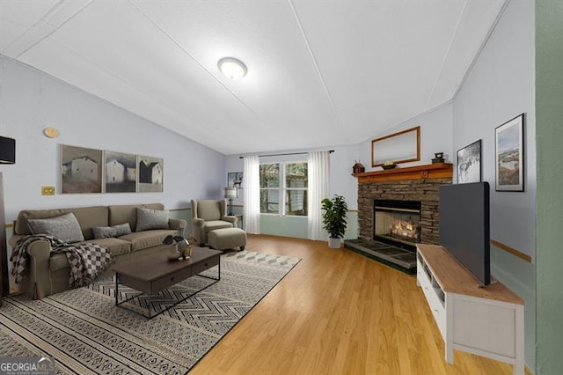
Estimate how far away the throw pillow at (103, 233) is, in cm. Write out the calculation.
Edges: (92, 233), (116, 230)
Real size ≈ 35.7 cm
Apparent size = √((116 - 92)² + (233 - 230)²) = 24 px
Focal length ≈ 230 px
Distance = focal length · real size / apparent size = 230 · 35.7 / 24 = 342.1 cm
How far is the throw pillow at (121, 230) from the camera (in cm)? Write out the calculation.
Edges: (114, 228), (129, 224)
Real size ≈ 26.2 cm
Apparent size = √((129 - 114)² + (228 - 224)²) = 16 px
Distance = focal length · real size / apparent size = 230 · 26.2 / 16 = 376.6 cm
